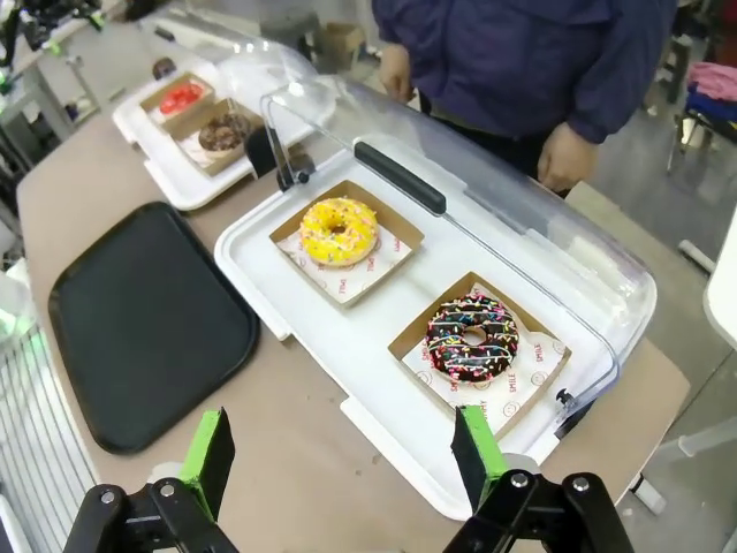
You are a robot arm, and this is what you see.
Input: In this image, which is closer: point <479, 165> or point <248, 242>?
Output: point <479, 165>
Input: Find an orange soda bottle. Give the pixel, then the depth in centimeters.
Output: I'd need a view that shows the orange soda bottle, and this one doesn't.
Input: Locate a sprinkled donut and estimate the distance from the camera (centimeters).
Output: <473, 336>, 41 cm
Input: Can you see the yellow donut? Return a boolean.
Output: true
